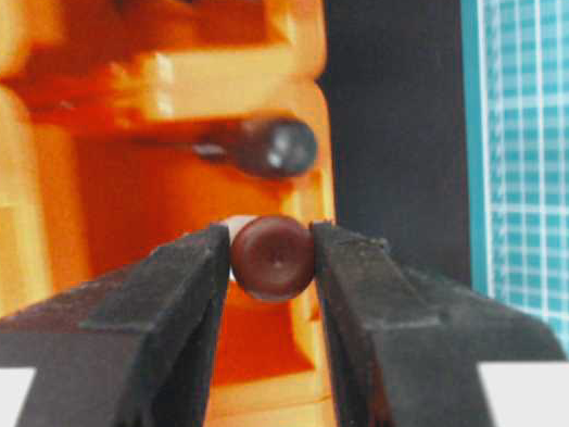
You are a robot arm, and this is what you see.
depth reading for the container rack at column 146, row 114: 0.22 meters
depth to the spot at column 34, row 253: 0.17 meters
measured depth of the red screwdriver at column 272, row 256: 0.14 meters
true distance the red screwdriver at column 272, row 256 to the container rack at column 146, row 114: 0.09 meters
the spot at column 61, row 157 depth (from camera): 0.20 meters
the spot at column 482, row 29 depth estimate: 0.34 meters
the spot at column 27, row 267 camera depth: 0.17 meters
